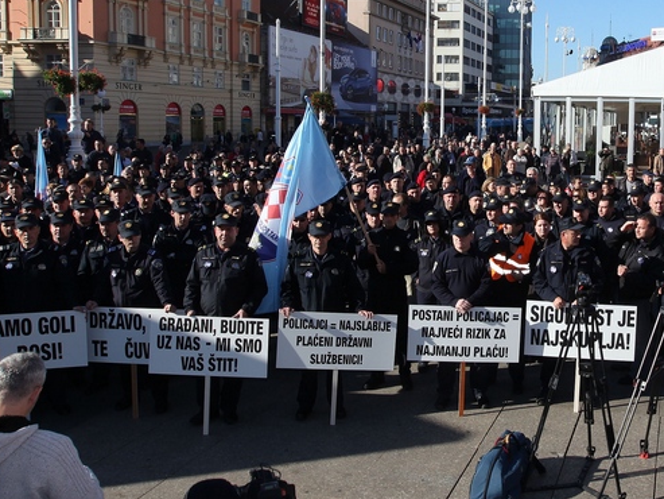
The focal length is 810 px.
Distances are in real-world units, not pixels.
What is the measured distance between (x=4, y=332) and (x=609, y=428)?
5.02 metres

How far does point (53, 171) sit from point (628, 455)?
52.8 feet

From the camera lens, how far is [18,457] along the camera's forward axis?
113 inches

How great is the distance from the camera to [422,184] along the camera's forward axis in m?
17.2

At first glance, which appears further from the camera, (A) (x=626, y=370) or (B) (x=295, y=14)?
(B) (x=295, y=14)

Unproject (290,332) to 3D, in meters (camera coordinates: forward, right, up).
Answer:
(7.17, -0.37, -0.73)

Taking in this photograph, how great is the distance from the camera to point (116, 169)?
16.4 metres

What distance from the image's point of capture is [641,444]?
6407 mm

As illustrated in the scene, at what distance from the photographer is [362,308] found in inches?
324

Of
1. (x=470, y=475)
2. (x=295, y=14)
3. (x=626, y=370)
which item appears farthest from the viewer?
(x=295, y=14)

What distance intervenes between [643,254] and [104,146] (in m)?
20.6

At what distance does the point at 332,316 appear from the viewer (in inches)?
283

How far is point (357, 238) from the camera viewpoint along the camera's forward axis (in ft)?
30.7

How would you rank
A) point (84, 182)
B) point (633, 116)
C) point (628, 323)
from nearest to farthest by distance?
point (628, 323), point (84, 182), point (633, 116)

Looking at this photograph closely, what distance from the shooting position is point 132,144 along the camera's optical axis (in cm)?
2922

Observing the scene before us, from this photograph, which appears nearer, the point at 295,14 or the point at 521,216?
the point at 521,216

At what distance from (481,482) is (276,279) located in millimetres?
3531

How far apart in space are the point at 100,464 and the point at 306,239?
124 inches

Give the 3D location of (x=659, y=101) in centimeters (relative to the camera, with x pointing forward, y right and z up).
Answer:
(2931, 1205, 543)

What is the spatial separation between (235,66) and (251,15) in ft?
14.8

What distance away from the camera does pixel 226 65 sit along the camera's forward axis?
199 ft

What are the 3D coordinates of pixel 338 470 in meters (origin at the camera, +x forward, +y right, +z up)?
(6.24, 0.05, -1.69)

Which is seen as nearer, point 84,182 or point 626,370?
point 626,370
